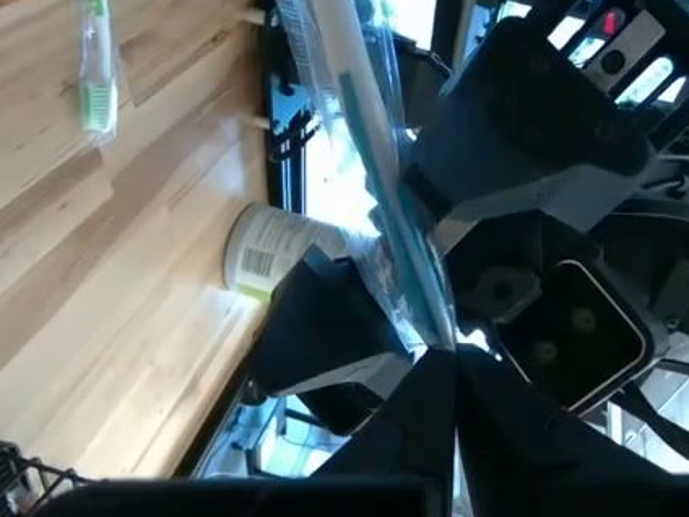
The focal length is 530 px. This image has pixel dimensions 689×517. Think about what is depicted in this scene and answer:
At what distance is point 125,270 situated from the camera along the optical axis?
42.2 centimetres

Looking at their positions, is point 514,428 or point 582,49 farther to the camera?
point 582,49

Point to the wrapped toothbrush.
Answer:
(408,304)

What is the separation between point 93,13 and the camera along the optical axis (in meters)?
0.319

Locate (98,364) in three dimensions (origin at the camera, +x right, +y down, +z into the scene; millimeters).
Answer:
(-185, 81, 423)

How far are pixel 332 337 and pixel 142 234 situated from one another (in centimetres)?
31.2

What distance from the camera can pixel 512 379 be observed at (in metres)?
0.083

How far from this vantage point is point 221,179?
0.527 meters

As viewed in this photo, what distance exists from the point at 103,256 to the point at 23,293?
0.220 feet

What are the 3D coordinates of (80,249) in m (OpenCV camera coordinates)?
(-0.171, -0.005, 0.368)

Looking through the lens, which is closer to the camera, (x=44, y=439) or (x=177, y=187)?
(x=44, y=439)

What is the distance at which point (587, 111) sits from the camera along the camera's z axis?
13.7 cm

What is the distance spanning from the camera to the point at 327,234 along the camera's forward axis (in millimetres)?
572

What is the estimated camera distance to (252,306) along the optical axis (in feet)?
2.296

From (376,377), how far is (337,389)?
36 mm

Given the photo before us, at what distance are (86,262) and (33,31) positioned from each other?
0.148m

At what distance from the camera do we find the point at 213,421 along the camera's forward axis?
65.9 cm

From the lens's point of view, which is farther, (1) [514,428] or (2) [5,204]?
(2) [5,204]
